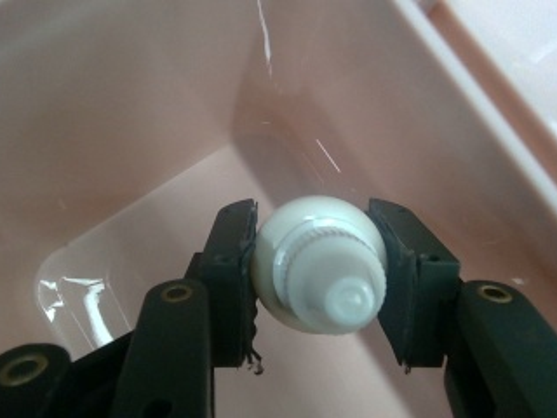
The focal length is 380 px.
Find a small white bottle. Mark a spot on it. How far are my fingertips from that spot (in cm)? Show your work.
Where the fingertips would meet: pixel (309, 230), depth ≈ 11.2 cm
Small white bottle: pixel (319, 249), depth ≈ 7.7 cm
Ahead = object depth − fingertip depth = 7.7 − 11.2 = -3.5 cm
Right of the fingertips ≈ -0.1 cm
Down from the fingertips ≈ 0.2 cm
Total distance = √(ahead² + right² + down²) = √((-3.5)² + (-0.1)² + 0.2²) = 3.5 cm
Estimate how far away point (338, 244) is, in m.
0.08
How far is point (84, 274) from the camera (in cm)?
18.1
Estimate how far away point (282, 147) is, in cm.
19.2
